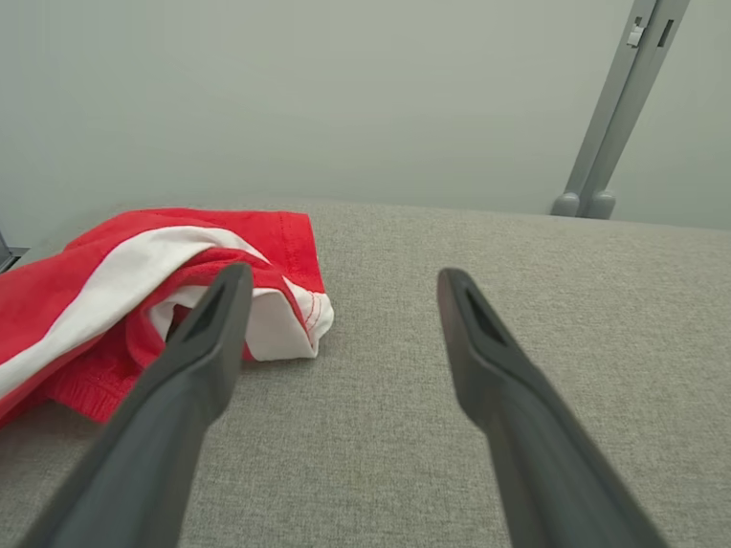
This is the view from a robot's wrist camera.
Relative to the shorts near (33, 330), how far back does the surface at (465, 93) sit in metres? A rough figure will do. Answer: 0.41 meters, approximately.
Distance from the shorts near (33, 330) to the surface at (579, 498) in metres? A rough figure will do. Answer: Somewhere around 0.21 meters.
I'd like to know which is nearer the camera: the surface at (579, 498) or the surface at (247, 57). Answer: The surface at (579, 498), it seems.
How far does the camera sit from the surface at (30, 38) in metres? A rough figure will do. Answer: I'd estimate 0.49 meters.
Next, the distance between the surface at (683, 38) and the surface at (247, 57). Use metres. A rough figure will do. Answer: The distance is about 0.52 meters.
